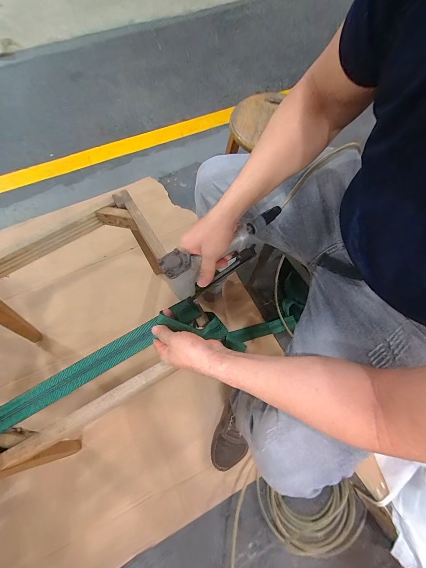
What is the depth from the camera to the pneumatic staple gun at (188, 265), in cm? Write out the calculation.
Edges: (159, 263), (281, 210)
True size across the view ≈ 25.1 cm
Apparent size = √((281 - 159)² + (263 - 210)²) = 133 px
Focal length ≈ 250 px
Distance = focal length × true size / apparent size = 250 × 25.1 / 133 = 47.2 cm
